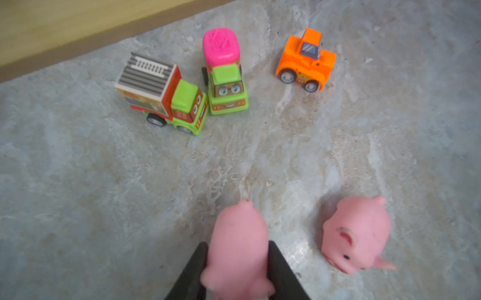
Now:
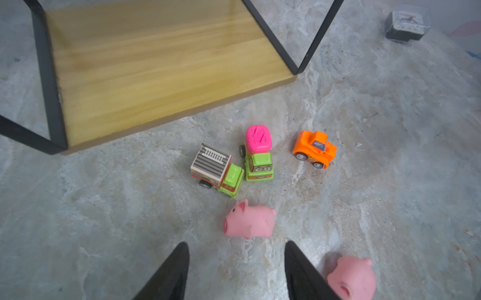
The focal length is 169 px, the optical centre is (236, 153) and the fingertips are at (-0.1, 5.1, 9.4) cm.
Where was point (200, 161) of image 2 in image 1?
[129, 75]
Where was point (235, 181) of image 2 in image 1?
[188, 104]
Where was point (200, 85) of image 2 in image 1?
out of view
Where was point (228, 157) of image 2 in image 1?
[172, 68]
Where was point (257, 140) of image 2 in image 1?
[216, 46]
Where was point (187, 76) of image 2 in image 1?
out of view
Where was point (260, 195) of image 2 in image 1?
[232, 130]
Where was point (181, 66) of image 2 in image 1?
out of view
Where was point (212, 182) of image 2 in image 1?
[157, 110]
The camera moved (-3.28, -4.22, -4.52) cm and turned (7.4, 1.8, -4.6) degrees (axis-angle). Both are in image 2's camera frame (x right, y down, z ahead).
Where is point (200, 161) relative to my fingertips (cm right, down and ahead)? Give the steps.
In image 1: (129, 75)
Lens distortion: small
Without the rotation = (129, 75) rotated by (-7.4, -1.8, 4.6) degrees = (133, 91)
Disparity in y = 91 − 161 = -70 px
Pixels from centre = 91 − 153 = -62 px
Depth = (focal length × move down − pixels from centre × move ahead) ÷ disparity = (169 × (-4.22) − (-62) × (-4.52)) ÷ (-70) = (-713.18 − 280.24) ÷ (-70) = -993.42 ÷ (-70) = 14.2 cm
Right of the camera = (x − centre x) × depth ÷ focal length = (200 − 236) × 14.2 ÷ 169 = -3.0 cm
Down from the camera = (y − centre y) × depth ÷ focal length = (161 − 153) × 14.2 ÷ 169 = 0.7 cm
Offset = (right, down, depth) − fingertips = (-3.0, 0.7, 14.2) − (-0.1, 5.1, 9.4) = (-2.9, -4.4, 4.8) cm
Between the fingers? no
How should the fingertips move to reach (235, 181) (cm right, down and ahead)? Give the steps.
In image 1: (188, 104)
Lens distortion: small
Without the rotation = (188, 104) rotated by (-7.4, -1.8, 4.6) degrees = (187, 123)
Disparity in y = 123 − 181 = -58 px
Pixels from centre = 123 − 153 = -30 px
Depth = (focal length × move down − pixels from centre × move ahead) ÷ disparity = (169 × (-4.22) − (-30) × (-4.52)) ÷ (-58) = (-713.18 − 135.6) ÷ (-58) = -848.78 ÷ (-58) = 14.6 cm
Right of the camera = (x − centre x) × depth ÷ focal length = (235 − 236) × 14.6 ÷ 169 = -0.1 cm
Down from the camera = (y − centre y) × depth ÷ focal length = (181 − 153) × 14.6 ÷ 169 = 2.4 cm
Offset = (right, down, depth) − fingertips = (-0.1, 2.4, 14.6) − (-0.1, 5.1, 9.4) = (0.0, -2.7, 5.2) cm
Between the fingers? no
